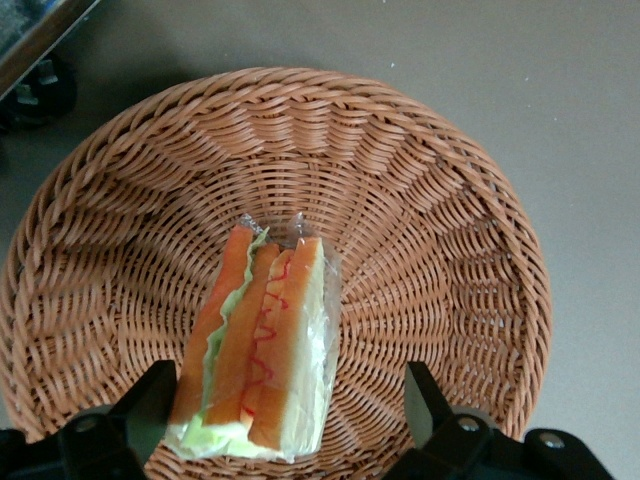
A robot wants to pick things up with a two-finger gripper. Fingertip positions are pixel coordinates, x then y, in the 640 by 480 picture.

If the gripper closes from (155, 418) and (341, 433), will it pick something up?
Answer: Yes

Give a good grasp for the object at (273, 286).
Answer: [[141, 431], [344, 346]]

